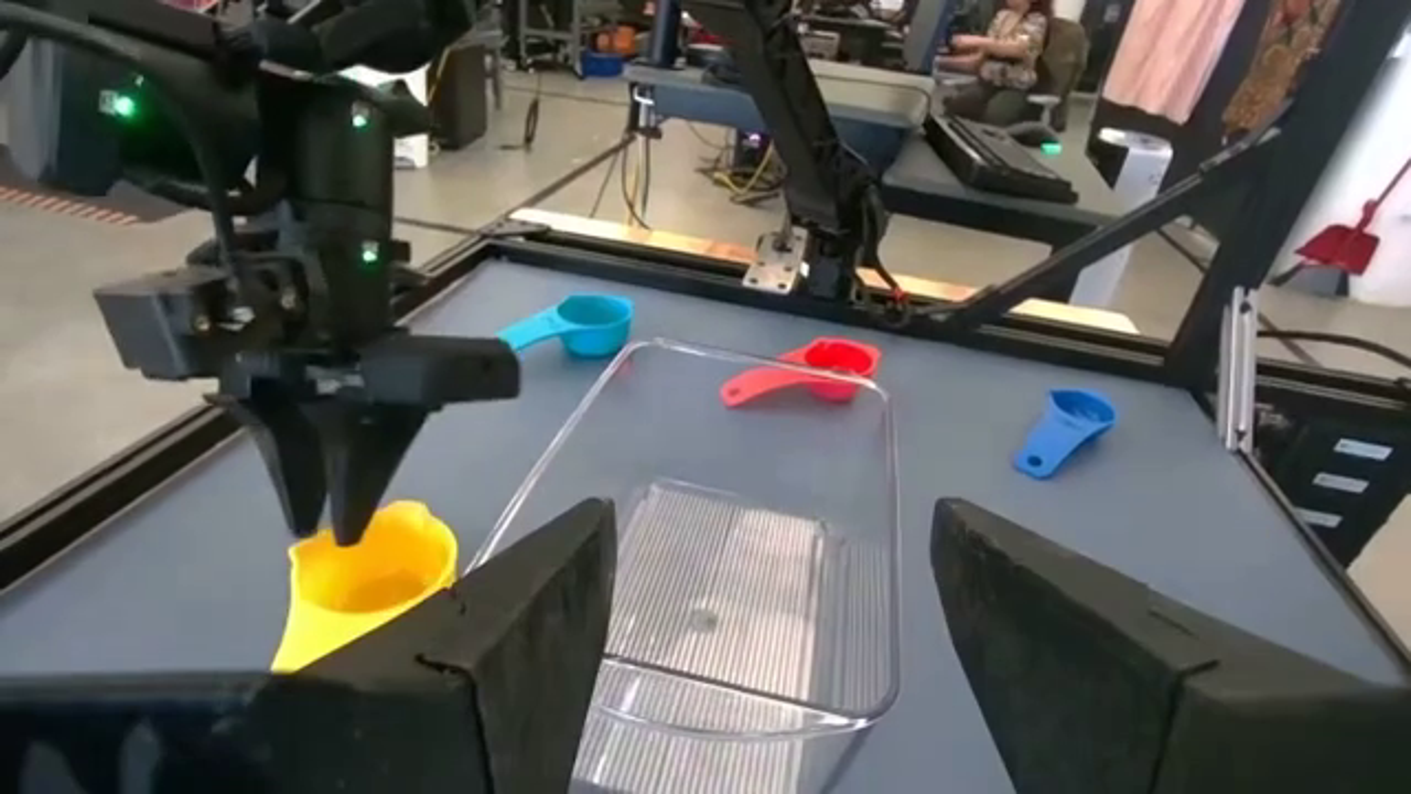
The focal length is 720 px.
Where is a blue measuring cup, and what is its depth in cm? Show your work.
Location: (589, 318)
Opposite edges: (522, 321), (630, 329)
Apparent size = √((630 - 522)² + (329 - 321)²) = 108 px
Real size ≈ 9.0 cm
Depth = focal length · real size / apparent size = 720 · 9.0 / 108 = 60.0 cm
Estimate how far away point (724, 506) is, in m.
0.465
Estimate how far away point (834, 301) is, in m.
0.734
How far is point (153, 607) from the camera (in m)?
0.348
